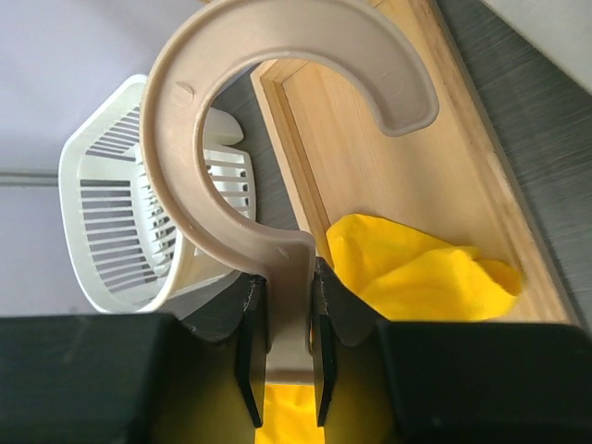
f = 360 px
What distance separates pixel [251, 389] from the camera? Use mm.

82 mm

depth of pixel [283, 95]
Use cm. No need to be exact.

52 cm

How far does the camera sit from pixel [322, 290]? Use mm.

104 mm

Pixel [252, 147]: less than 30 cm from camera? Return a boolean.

false

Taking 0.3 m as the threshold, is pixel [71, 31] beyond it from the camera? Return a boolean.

true

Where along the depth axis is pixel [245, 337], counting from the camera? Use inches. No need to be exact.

3 in

